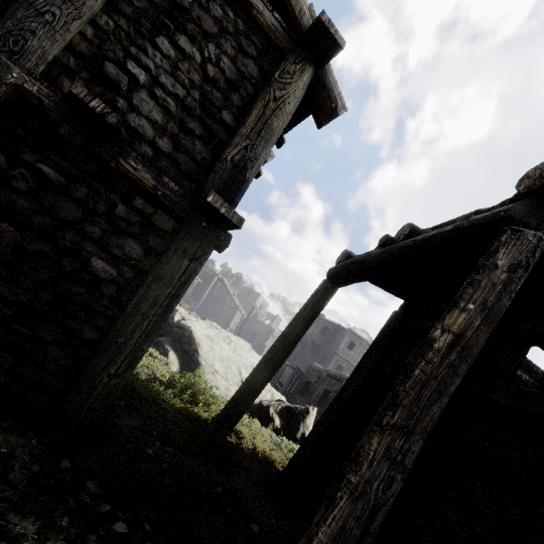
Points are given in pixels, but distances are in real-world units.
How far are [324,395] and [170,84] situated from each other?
51.2 ft

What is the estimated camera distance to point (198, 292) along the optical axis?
50.2m

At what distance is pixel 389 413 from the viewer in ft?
8.91

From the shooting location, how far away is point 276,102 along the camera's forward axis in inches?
179

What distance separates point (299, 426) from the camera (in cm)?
1110

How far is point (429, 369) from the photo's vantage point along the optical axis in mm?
2785

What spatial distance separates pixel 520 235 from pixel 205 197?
3.23 metres

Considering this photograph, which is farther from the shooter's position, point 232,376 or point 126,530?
point 232,376

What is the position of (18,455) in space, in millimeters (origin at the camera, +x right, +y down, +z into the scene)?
(-2249, 1637, 2724)

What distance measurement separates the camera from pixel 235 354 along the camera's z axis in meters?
13.3

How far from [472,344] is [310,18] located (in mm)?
4884

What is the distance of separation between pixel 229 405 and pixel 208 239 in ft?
14.1

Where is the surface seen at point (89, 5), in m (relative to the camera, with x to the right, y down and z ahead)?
(-1.96, -2.83, 3.59)

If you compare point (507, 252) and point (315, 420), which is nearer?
point (507, 252)

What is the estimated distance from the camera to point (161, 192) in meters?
3.87

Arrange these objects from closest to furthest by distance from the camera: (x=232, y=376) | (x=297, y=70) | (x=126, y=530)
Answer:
(x=126, y=530), (x=297, y=70), (x=232, y=376)

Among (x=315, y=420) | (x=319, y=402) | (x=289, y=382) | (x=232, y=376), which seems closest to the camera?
(x=232, y=376)

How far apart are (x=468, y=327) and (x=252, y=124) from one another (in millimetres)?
3515

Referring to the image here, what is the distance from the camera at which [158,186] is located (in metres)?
3.86

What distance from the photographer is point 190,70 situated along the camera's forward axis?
13.7 ft

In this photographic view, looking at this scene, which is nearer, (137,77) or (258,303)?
(137,77)

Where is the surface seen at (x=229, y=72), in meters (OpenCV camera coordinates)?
(-0.57, -2.63, 4.43)

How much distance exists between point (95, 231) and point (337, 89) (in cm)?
406
